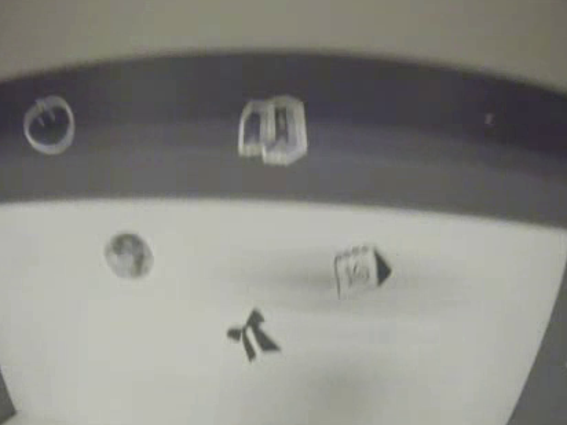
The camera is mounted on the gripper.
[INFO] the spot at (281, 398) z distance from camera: 33 centimeters
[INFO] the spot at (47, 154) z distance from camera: 30 centimeters
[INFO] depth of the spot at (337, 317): 32 centimeters
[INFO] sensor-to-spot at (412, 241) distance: 30 centimeters
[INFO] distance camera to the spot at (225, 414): 34 centimeters
